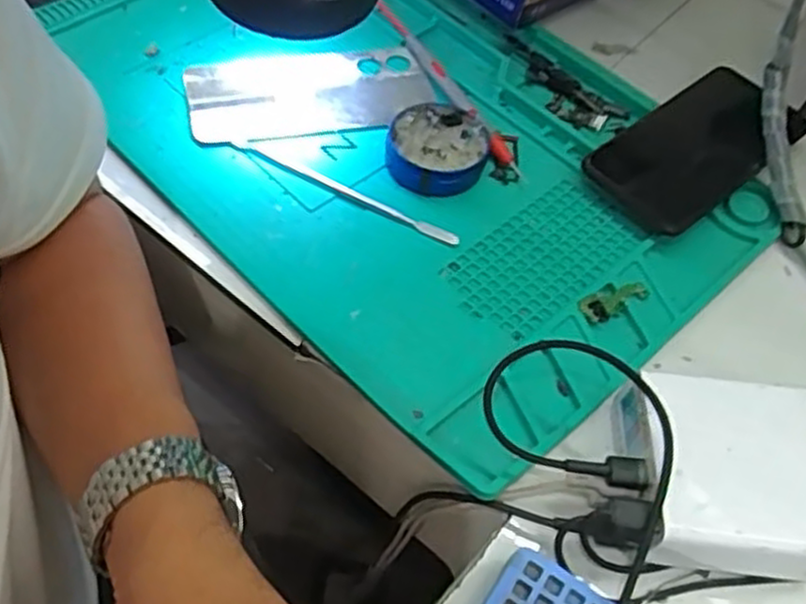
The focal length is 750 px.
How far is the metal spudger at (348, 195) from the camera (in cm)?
45.7
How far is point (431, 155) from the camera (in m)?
0.455
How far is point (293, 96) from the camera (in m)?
0.495
